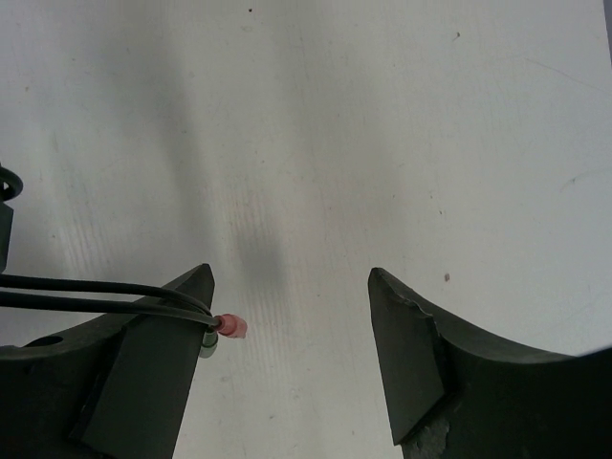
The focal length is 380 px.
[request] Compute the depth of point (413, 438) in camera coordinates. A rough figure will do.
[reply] Approx. 0.10 m
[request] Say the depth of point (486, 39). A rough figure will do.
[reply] Approx. 0.32 m
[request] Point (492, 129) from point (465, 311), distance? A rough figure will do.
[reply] Approx. 0.16 m
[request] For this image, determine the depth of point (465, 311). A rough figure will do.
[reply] Approx. 0.32 m
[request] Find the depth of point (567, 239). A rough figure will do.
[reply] Approx. 0.35 m
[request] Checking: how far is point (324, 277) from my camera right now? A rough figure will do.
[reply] Approx. 0.29 m
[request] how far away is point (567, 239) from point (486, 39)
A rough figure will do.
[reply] Approx. 0.20 m
